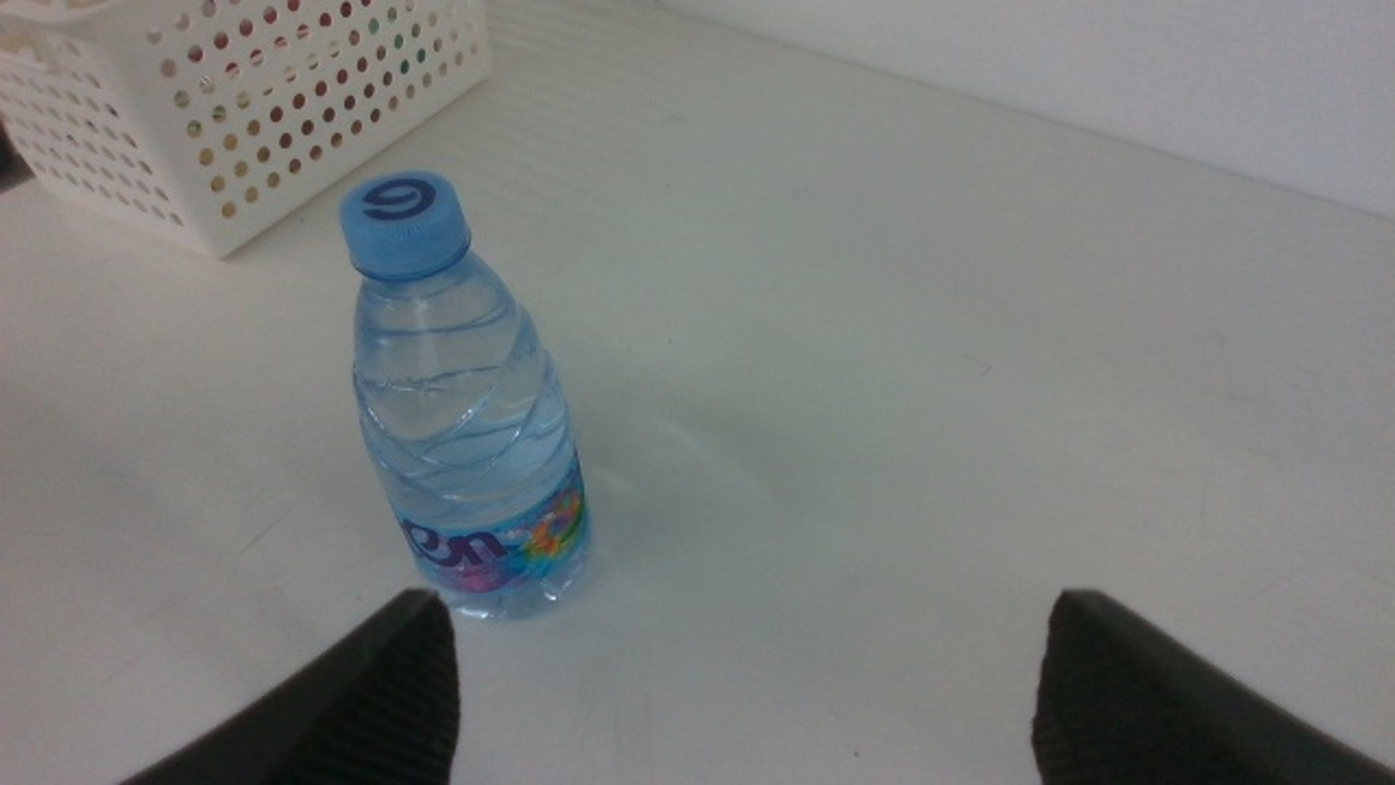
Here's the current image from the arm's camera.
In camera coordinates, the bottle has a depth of 0.29 metres.
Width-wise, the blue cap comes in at 0.03 metres.
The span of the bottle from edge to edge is 0.06 metres.
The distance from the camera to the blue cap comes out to 0.26 metres.
